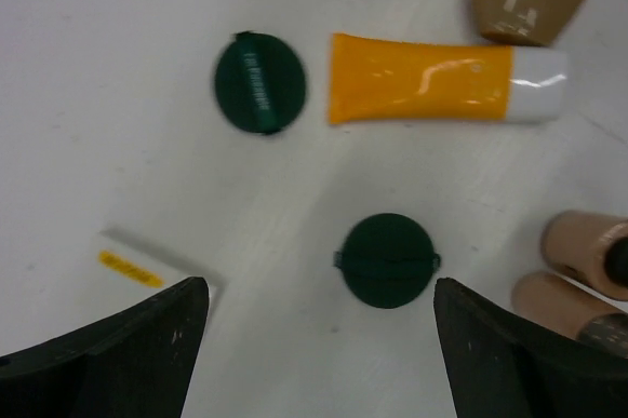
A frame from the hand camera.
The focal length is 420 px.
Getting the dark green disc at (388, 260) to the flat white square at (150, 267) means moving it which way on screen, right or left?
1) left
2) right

1

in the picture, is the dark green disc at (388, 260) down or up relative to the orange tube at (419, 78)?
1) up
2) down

2

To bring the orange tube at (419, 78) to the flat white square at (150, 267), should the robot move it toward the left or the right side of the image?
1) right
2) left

2

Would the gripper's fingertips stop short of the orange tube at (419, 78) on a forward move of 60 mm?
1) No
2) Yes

2

